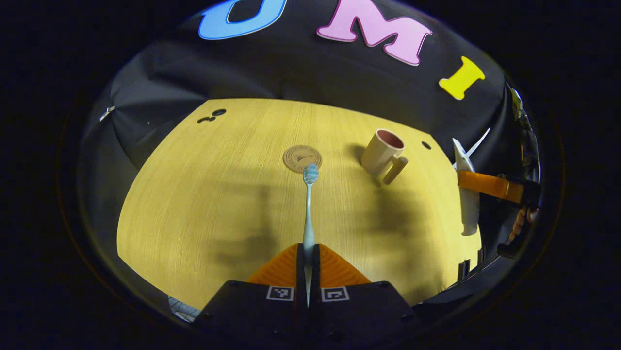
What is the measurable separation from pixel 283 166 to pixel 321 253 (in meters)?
0.246

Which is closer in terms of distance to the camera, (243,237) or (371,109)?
(243,237)

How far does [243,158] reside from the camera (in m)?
0.333

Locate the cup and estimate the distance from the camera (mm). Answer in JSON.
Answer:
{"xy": [382, 153], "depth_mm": 306}

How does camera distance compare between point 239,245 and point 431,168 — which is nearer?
point 239,245

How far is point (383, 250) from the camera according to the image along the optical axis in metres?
0.240

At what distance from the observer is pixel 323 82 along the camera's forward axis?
0.447 meters

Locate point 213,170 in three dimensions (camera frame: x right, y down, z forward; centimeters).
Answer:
(-20.9, -2.3, 29.6)

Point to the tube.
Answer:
[467,199]

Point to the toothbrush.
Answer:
(308, 214)

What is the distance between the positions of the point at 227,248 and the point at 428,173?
1.883 feet

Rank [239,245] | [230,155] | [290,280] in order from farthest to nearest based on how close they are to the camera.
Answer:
[230,155], [239,245], [290,280]

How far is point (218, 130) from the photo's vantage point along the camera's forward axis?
0.384 metres

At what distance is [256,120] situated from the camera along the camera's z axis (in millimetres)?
437

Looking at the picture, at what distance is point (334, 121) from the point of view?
1.643 feet

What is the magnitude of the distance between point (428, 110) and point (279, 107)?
62.2 cm

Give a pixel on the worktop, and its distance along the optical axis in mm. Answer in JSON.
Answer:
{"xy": [194, 194], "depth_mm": 250}

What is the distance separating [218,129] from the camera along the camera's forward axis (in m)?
0.387

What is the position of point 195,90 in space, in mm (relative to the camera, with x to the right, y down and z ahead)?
(-456, -407, 396)

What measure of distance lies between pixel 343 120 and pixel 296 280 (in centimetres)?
55.1

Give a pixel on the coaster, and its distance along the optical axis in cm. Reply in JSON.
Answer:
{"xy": [302, 158], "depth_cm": 35.9}

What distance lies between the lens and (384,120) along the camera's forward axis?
1.861 ft
